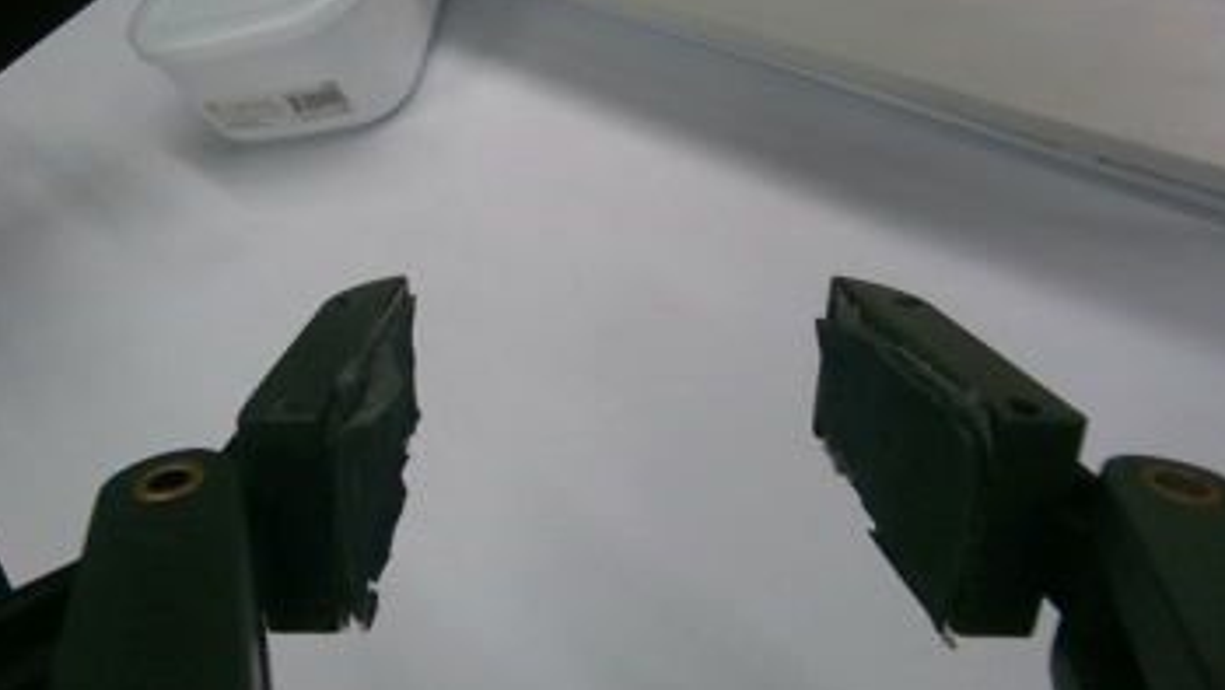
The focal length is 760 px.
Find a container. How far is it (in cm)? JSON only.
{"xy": [288, 5], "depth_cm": 28.7}
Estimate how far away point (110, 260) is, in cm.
33.7
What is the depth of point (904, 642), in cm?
17.5
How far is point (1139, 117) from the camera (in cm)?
21.2
